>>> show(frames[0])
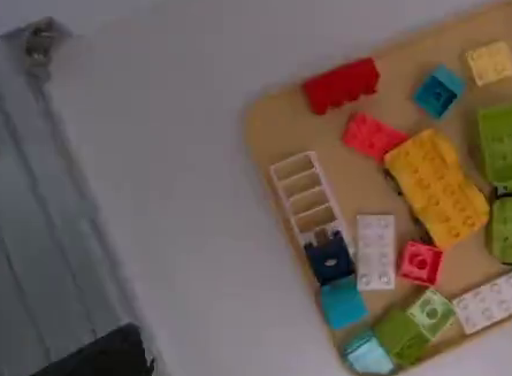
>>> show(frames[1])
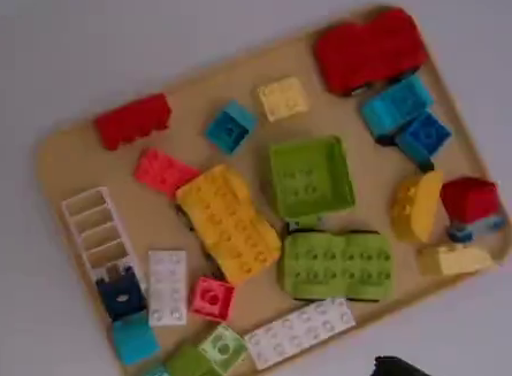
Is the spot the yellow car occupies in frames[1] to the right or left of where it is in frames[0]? left
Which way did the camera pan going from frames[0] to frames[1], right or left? right
